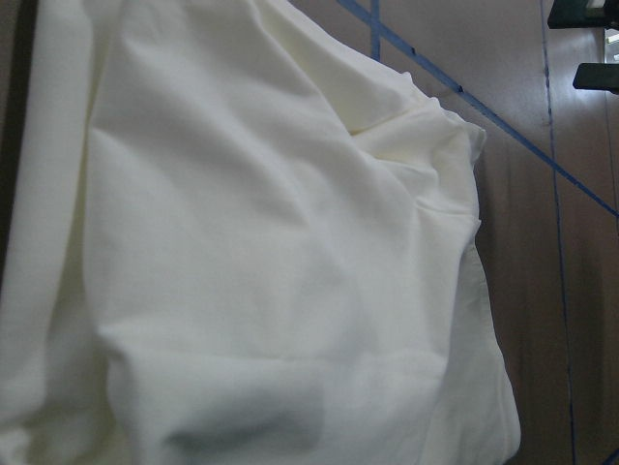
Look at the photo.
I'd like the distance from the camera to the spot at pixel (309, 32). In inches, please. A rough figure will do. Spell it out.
Nine inches.
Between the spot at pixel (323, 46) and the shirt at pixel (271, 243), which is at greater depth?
The spot at pixel (323, 46).
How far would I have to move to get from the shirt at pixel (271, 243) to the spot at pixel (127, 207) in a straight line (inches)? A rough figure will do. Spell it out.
Two inches.
